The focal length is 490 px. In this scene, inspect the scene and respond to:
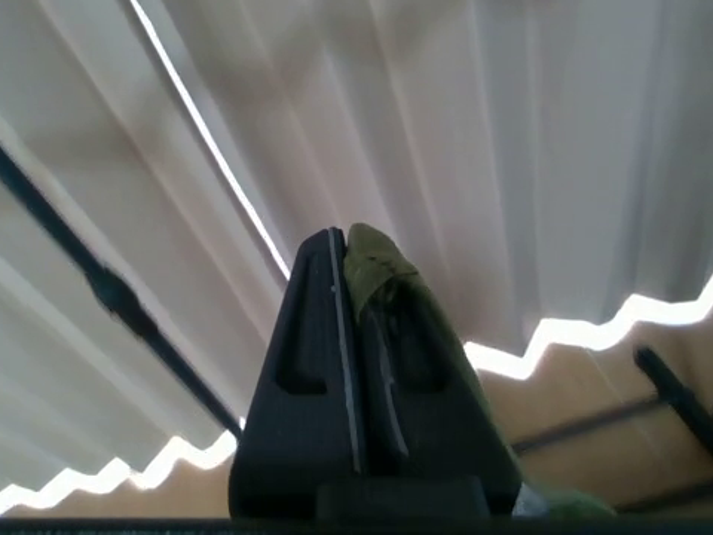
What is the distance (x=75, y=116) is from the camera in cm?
59.1

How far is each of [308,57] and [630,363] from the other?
957 mm

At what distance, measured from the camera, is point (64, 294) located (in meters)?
0.791

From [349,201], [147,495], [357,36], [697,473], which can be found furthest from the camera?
[147,495]

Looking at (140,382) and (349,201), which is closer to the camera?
(349,201)

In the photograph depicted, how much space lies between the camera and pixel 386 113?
68.7 centimetres

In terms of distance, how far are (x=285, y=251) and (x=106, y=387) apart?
0.530 m

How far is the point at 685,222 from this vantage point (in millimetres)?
955

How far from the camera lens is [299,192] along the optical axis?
0.746 meters

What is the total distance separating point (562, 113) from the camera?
0.751 m

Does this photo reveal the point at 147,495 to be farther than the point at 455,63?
Yes

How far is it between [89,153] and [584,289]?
0.946 metres

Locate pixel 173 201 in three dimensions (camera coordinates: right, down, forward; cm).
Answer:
(-28.2, -10.2, 71.7)

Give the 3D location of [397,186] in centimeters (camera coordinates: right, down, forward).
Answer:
(6.1, -12.8, 77.6)

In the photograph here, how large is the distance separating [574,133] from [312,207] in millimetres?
418

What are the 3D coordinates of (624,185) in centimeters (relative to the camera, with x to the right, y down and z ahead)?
(44.9, -14.0, 86.4)

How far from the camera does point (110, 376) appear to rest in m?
0.965

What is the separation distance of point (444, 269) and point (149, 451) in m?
0.865

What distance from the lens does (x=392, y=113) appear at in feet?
2.263

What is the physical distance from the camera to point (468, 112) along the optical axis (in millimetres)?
716

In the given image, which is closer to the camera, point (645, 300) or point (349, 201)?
point (349, 201)

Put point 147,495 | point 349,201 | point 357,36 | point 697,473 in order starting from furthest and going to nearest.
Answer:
1. point 147,495
2. point 697,473
3. point 349,201
4. point 357,36

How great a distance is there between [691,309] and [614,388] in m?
0.255
